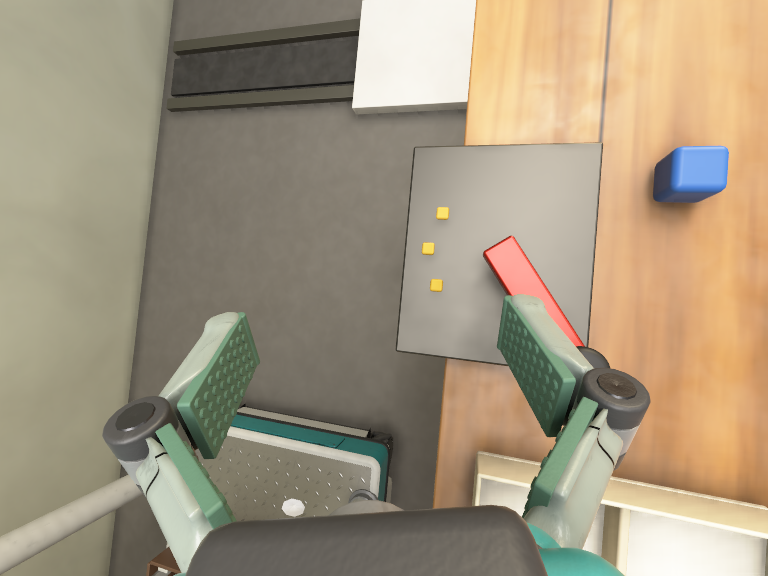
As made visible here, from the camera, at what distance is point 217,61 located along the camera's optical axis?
4.118 ft

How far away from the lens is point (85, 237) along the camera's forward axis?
110.6cm

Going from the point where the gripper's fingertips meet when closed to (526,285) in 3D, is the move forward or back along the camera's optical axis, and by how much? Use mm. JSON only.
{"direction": "forward", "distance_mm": 82}

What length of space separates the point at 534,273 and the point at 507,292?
2.0 cm

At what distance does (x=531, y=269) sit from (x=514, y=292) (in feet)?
0.058

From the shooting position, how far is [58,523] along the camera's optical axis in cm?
63.6

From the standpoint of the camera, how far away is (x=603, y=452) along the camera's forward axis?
80 millimetres

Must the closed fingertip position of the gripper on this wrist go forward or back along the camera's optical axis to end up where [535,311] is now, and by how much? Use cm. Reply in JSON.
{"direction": "back", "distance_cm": 1.8}

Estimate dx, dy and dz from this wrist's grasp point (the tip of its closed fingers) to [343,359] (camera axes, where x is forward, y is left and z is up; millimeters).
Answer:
(953, 125, -210)

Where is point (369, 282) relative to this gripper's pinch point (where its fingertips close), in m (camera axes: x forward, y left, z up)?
(0.945, 0.043, 0.033)

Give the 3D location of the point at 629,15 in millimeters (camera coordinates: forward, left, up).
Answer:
(256, -183, 203)

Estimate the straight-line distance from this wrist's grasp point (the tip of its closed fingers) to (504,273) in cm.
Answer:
12.0

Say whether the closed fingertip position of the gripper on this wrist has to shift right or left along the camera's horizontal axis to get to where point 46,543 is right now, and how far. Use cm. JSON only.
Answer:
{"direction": "left", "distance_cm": 60.0}

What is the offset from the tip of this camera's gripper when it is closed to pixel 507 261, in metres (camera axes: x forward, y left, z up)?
(0.086, -0.082, 0.033)

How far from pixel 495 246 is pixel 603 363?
9.1 centimetres

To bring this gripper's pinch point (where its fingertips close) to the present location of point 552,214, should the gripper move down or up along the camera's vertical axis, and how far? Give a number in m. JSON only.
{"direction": "up", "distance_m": 0.070}

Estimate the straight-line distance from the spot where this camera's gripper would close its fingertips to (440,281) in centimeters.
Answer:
14.3

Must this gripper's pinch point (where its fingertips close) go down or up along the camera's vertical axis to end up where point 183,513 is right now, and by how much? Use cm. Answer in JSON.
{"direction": "down", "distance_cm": 3.1}

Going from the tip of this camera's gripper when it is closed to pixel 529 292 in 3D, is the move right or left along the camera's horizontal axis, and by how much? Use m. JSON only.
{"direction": "right", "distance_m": 0.094}

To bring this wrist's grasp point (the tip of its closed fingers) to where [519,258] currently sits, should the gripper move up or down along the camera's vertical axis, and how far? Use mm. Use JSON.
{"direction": "up", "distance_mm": 35}
